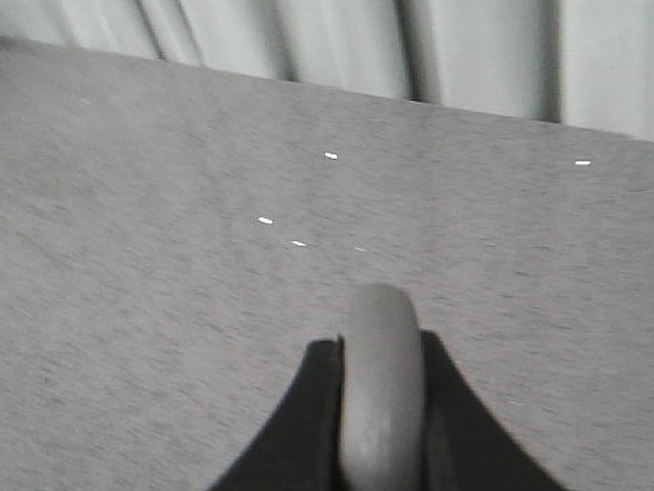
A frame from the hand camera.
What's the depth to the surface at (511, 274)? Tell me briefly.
About 0.491m from the camera.

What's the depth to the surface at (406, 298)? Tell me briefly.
About 0.109m from the camera.

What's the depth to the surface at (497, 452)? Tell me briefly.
About 0.078m from the camera.

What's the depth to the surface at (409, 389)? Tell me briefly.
About 0.090m from the camera.

